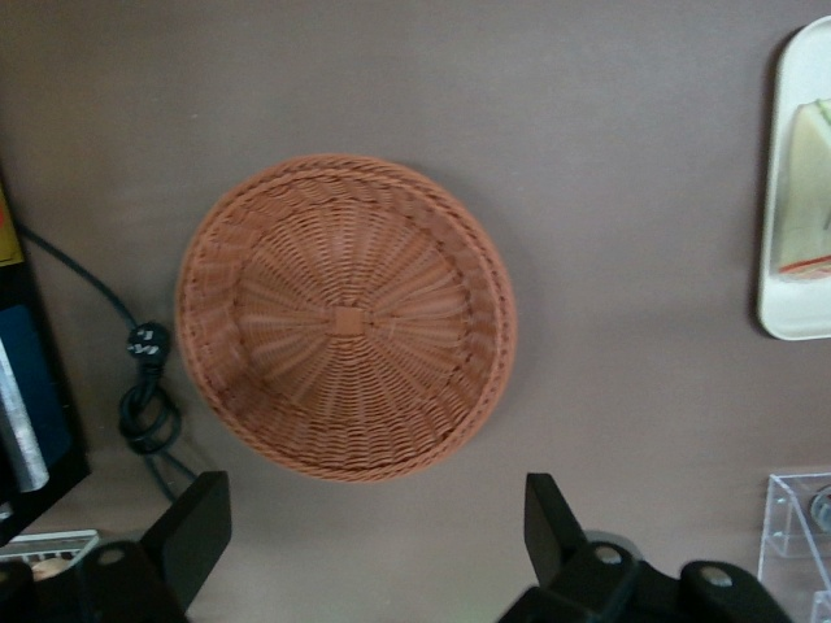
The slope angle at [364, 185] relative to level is 64 deg.
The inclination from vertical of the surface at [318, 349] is 87 deg.
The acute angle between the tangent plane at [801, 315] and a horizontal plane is 2 deg.
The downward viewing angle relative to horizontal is 74 deg.
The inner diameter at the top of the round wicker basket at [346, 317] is 0.27 m.
